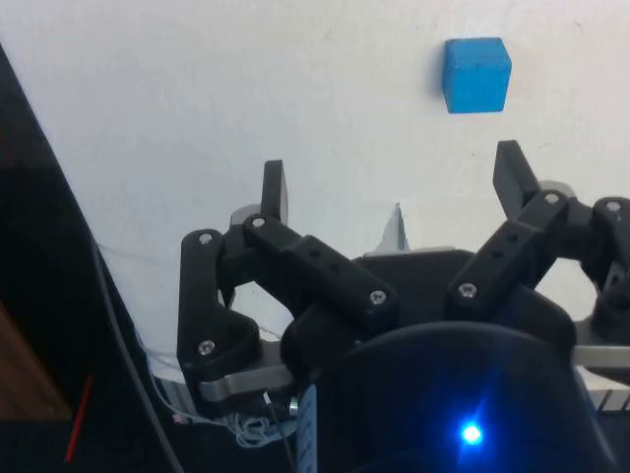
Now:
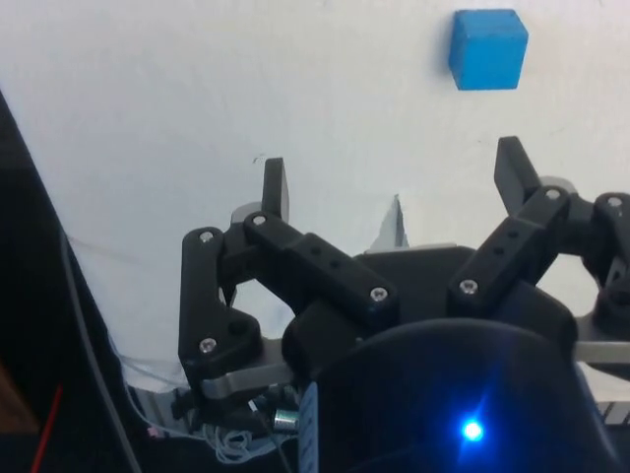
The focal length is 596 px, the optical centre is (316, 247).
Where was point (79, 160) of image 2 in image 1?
[106, 176]
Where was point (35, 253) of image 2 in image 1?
[64, 250]
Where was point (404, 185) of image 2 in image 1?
[404, 195]
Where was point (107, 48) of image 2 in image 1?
[131, 79]
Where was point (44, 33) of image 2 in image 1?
[74, 66]
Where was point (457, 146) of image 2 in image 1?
[452, 159]
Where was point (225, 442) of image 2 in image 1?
[245, 428]
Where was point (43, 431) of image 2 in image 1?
[75, 417]
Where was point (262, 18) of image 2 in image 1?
[269, 50]
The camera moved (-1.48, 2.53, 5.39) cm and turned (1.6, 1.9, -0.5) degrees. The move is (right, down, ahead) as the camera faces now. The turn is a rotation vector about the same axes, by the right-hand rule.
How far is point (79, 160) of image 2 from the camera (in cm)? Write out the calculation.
Match in image 1: (106, 176)
Lens distortion: small
Corrected for the turn = (106, 176) rotated by (-1.6, -1.9, 0.5) degrees = (85, 190)
Disparity in y = 190 - 160 = 30 px
Pixels from centre = 190 - 247 = -57 px
Depth = (focal length * move down - pixels from centre * move ahead) / disparity = (596 * 2.53 - (-57) * 5.39) / 30 = (1507.88 - (-307.23)) / 30 = 1815.11 / 30 = 60.5 cm
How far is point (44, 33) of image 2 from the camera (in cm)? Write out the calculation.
Match in image 1: (74, 66)
Lens distortion: small
Corrected for the turn = (74, 66) rotated by (-1.6, -1.9, 0.5) degrees = (54, 79)
Disparity in y = 79 - 33 = 46 px
Pixels from centre = 79 - 247 = -168 px
Depth = (focal length * move down - pixels from centre * move ahead) / disparity = (596 * 2.53 - (-168) * 5.39) / 46 = (1507.88 - (-905.52)) / 46 = 2413.4 / 46 = 52.5 cm
